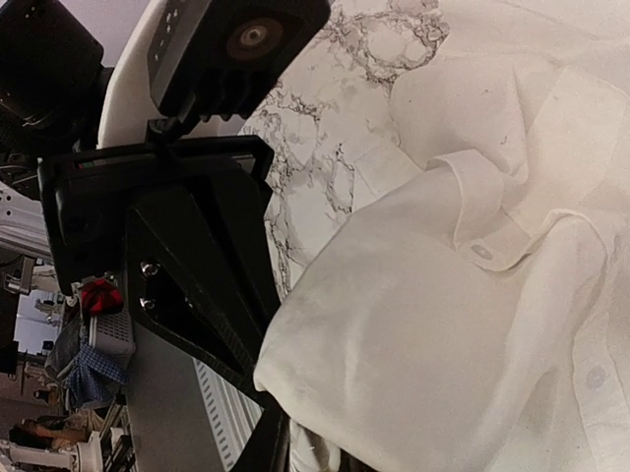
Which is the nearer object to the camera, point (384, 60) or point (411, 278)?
point (411, 278)

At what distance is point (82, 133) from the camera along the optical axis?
0.14 m

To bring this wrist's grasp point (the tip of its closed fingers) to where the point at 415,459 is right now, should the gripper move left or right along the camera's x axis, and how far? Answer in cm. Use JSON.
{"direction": "right", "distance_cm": 2.4}

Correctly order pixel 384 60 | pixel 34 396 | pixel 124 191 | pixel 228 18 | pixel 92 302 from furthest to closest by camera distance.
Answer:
pixel 34 396 → pixel 92 302 → pixel 384 60 → pixel 124 191 → pixel 228 18

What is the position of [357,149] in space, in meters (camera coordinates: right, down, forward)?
(0.051, -0.083, 0.331)

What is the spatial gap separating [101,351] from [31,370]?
8.798 feet

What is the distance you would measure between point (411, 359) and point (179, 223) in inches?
3.10

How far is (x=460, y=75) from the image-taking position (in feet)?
0.71

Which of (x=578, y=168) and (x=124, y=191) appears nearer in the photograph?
(x=124, y=191)

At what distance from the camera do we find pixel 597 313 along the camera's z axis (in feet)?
0.46

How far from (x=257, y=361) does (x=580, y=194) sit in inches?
7.44

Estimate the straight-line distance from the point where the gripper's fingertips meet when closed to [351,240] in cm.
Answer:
5.5

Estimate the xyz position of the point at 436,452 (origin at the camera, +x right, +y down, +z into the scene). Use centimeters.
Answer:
(3.1, 5.2, 6.5)

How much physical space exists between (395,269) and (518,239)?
117 millimetres

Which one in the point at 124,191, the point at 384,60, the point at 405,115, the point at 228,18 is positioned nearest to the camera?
the point at 228,18

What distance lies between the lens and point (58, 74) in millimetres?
112

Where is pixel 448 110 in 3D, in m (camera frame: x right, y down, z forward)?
(0.102, -0.088, 0.219)

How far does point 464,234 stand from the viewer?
15.5 centimetres

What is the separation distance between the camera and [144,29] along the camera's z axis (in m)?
0.08

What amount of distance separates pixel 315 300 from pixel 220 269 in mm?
31

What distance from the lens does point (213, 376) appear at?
407 mm

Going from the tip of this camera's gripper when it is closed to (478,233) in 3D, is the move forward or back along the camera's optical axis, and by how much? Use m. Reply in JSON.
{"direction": "forward", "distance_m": 0.071}

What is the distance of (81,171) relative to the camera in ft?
0.30

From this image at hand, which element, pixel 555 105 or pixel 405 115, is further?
pixel 405 115

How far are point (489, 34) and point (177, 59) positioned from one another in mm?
274

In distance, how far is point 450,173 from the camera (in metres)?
0.15

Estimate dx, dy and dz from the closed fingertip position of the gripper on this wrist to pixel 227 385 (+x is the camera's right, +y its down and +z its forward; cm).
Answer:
(-9.8, 13.5, 28.6)
